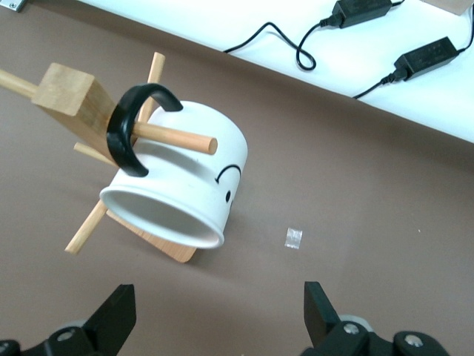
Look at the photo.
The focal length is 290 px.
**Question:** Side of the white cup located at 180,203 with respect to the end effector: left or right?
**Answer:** left

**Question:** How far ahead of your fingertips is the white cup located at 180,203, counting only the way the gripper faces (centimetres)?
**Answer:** 1.6

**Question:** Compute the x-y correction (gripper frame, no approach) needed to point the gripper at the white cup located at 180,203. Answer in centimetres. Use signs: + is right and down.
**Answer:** [-2.6, -4.7]

